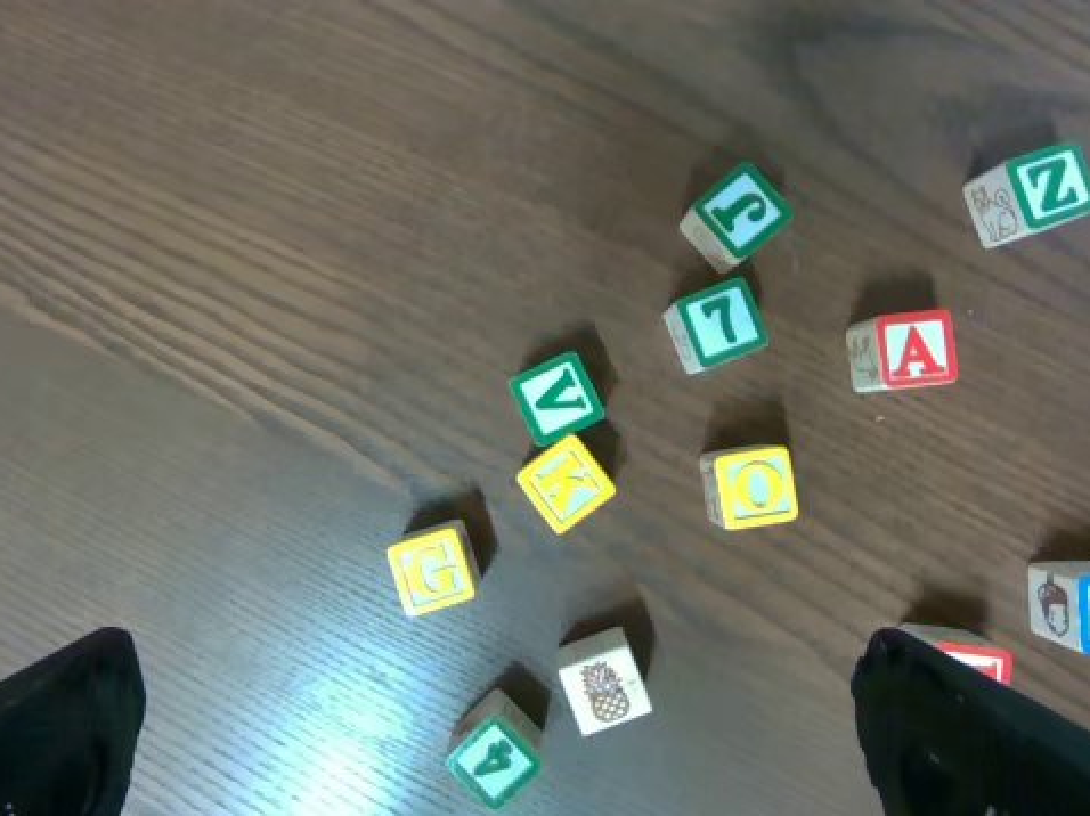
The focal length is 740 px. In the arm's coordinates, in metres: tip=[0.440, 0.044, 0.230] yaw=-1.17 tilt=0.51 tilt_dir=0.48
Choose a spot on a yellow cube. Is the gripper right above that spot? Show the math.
Yellow cube: at (564, 482)
Where the gripper would land: (509, 513)
Error right in the picture ~ 0.022 m
Error up in the picture ~ 0.016 m
Picture right, in the arm's axes = (cos(yaw), sin(yaw)) = (cos(-1.17), sin(-1.17)) = (0.390, -0.921)
Picture up, in the arm's axes = (-sin(yaw), cos(yaw)) = (0.921, 0.390)
Move = error right * picture right + error up * picture up = 0.022 * (0.390, -0.921) + 0.016 * (0.921, 0.390) = (0.023, -0.014) m
Target = tip + move = (0.440, 0.044) + (0.023, -0.014) = (0.463, 0.030) m
Distance to move = sqrt(0.023**2 + (-0.014)**2) = 0.027 m
Lined up (within 0.02 m)? 0.027 >= 0.02, so no
